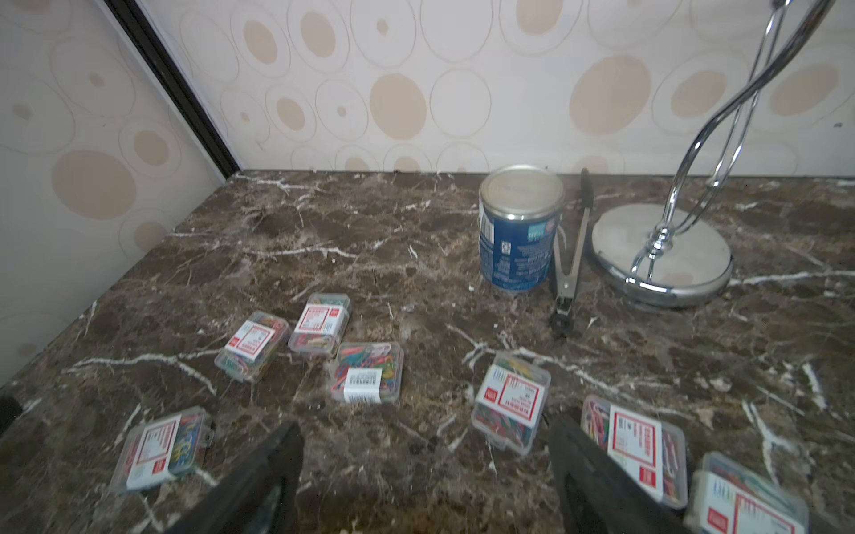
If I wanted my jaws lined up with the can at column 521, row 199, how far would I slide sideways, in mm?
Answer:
92 mm right, more or less.
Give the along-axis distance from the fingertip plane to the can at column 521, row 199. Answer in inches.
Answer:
Looks like 9.1 in.
